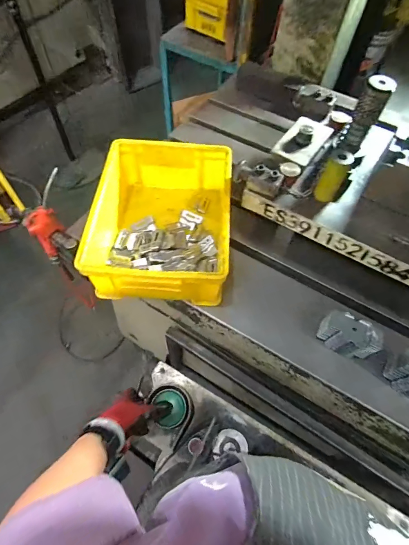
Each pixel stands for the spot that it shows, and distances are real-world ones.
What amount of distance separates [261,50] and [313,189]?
2.677 ft

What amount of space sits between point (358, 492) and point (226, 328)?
38.8 cm

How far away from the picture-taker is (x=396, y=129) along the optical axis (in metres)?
0.643

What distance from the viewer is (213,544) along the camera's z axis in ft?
0.643

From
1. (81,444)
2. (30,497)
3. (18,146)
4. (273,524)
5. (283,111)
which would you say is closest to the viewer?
(273,524)

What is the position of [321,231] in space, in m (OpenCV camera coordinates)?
(0.227, -0.079, 0.615)

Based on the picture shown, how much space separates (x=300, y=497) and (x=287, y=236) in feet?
1.729

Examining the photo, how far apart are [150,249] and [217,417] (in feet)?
1.218

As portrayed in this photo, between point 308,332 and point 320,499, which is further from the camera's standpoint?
point 308,332

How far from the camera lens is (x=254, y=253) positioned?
0.725 metres

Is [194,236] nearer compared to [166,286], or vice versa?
[166,286]

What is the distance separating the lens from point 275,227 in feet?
2.356

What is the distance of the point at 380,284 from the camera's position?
665 millimetres

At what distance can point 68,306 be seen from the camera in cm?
175.9

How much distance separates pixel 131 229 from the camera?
722mm

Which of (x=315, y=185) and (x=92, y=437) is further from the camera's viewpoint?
(x=315, y=185)

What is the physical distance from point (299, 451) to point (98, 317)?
144.7cm

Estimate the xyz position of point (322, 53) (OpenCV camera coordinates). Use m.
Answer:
(0.338, -0.633, 0.904)

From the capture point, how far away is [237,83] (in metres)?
1.010

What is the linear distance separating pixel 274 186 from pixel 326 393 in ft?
1.328

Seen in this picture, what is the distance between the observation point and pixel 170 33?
144.2 centimetres

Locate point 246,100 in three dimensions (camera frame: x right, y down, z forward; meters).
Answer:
(0.135, -0.564, 1.028)

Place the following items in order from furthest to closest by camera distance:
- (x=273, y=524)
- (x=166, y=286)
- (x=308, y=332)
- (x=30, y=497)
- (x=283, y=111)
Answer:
(x=283, y=111) → (x=308, y=332) → (x=166, y=286) → (x=30, y=497) → (x=273, y=524)
